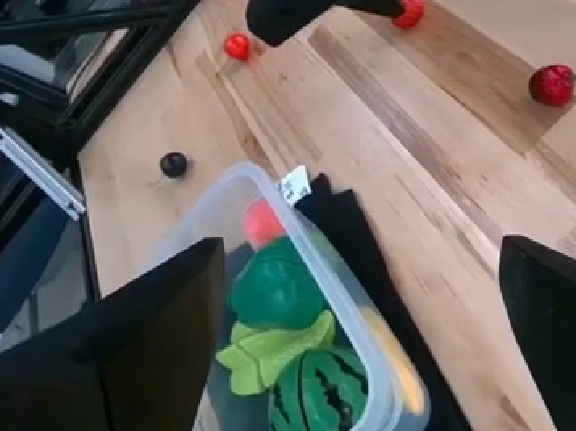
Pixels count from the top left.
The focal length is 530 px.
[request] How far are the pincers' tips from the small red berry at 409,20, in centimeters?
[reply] approximately 29.5 centimeters
